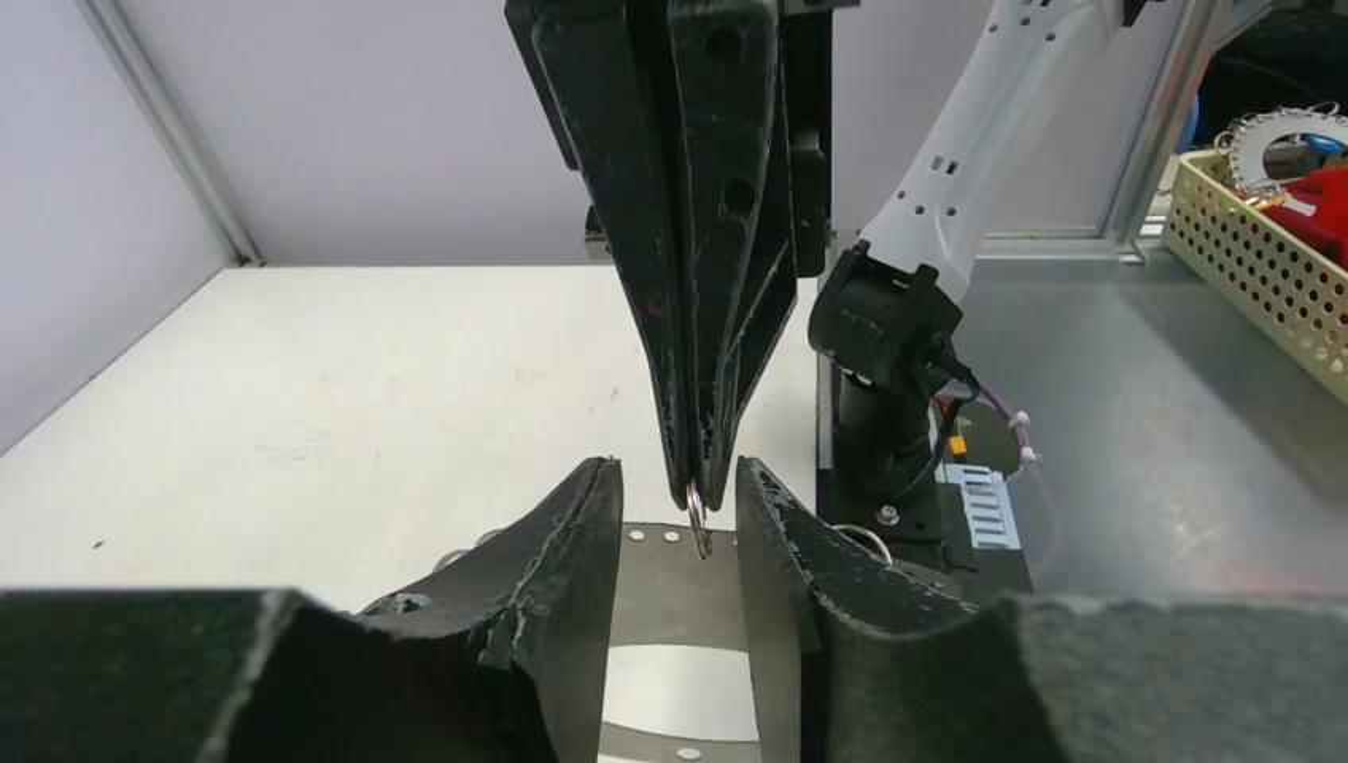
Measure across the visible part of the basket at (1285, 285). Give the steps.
Physical size ≈ 7.4 cm
Edges: (1237, 307), (1298, 242)
Size in the image = sqrt((1298 - 1237)^2 + (307 - 242)^2) = 89 px
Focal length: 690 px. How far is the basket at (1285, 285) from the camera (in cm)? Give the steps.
Depth = focal length * physical size / size in the image = 690 * 7.4 / 89 = 57.4 cm
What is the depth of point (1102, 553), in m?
0.43
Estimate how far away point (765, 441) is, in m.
0.53
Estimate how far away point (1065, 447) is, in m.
0.50
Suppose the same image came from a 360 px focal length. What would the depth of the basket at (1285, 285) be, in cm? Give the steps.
Depth = focal length * physical size / size in the image = 360 * 7.4 / 89 = 29.9 cm
